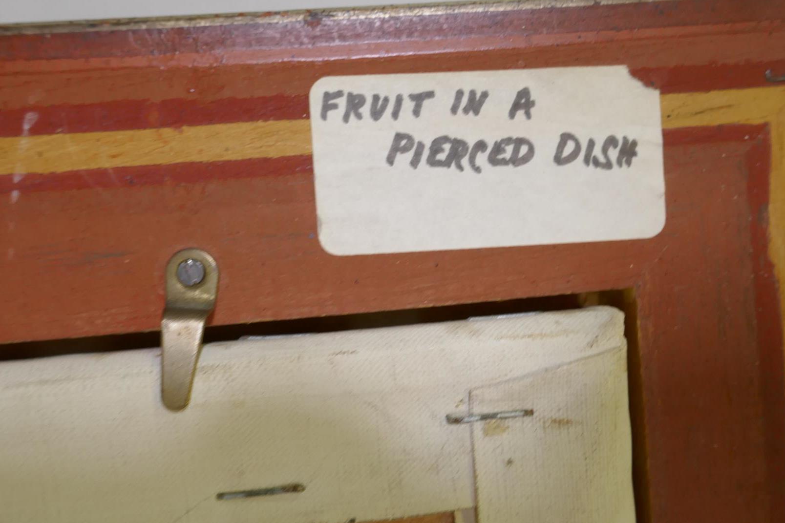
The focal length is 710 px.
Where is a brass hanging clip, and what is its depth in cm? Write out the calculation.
Position in the image: (185, 322)
Opposite edges: (171, 408), (196, 248)
Size in the image = sqrt((196 - 171)^2 + (408 - 248)^2) = 162 px
Physical size ≈ 2.4 cm
Depth = focal length * physical size / size in the image = 710 * 2.4 / 162 = 10.5 cm
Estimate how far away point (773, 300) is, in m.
0.113
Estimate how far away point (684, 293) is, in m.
0.113
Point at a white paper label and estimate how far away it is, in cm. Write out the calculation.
Position in the image: (486, 158)
Opposite edges: (314, 164), (661, 155)
Size in the image = sqrt((661 - 314)^2 + (164 - 155)^2) = 347 px
Physical size ≈ 5.5 cm
Depth = focal length * physical size / size in the image = 710 * 5.5 / 347 = 11.3 cm
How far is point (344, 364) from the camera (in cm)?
10.8
